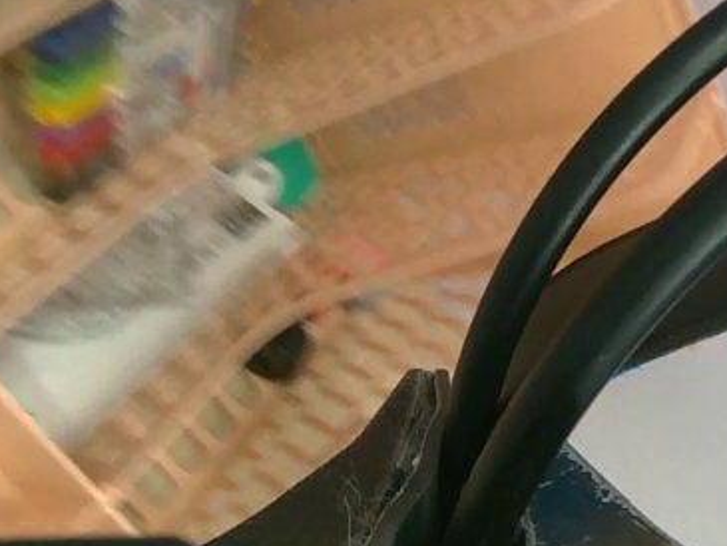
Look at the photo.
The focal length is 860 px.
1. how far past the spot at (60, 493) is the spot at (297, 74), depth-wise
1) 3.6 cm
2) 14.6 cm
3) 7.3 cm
3
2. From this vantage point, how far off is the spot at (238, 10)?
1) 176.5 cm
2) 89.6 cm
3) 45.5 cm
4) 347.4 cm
3
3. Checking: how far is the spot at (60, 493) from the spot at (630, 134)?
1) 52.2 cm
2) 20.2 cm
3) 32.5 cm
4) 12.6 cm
3
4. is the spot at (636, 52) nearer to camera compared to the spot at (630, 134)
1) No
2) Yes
1
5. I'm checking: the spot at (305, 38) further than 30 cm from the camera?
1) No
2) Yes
2
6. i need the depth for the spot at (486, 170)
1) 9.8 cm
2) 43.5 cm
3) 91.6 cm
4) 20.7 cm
2
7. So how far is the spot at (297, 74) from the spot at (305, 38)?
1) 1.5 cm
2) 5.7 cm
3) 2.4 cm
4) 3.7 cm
2
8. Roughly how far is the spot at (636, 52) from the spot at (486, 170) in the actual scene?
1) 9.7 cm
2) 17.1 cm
1
